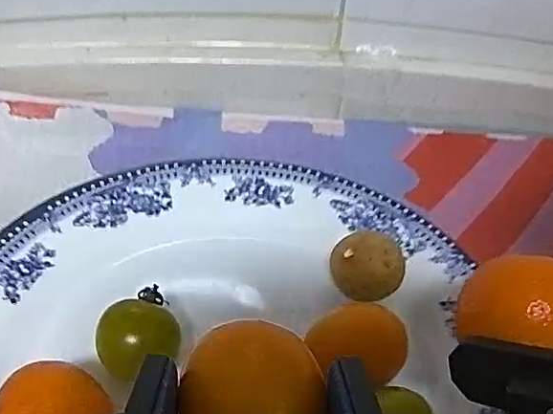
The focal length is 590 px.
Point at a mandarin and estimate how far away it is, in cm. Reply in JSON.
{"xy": [527, 305], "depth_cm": 14.0}
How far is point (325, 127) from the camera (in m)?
0.293
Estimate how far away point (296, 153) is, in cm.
28.1
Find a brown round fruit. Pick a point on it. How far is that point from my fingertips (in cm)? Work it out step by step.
Where the fingertips would meet: pixel (251, 376), depth ≈ 13.1 cm
Brown round fruit: pixel (366, 266), depth ≈ 21.4 cm
Forward = object depth - fingertip depth = 21.4 - 13.1 = 8.3 cm
Right of the fingertips ≈ 4.2 cm
Down from the fingertips ≈ -1.9 cm
Distance = √(forward² + right² + down²) = √(8.3² + 4.2² + (-1.9)²) = 9.5 cm
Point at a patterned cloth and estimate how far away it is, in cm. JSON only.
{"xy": [545, 167], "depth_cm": 29.2}
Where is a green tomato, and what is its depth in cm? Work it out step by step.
Location: (136, 336)
Opposite edges: (97, 355), (173, 315)
Size in pixels = √((173 - 97)² + (355 - 315)²) = 86 px
True size ≈ 2.8 cm
Depth = focal length × true size / size in pixels = 590 × 2.8 / 86 = 19.2 cm
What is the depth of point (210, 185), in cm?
25.9
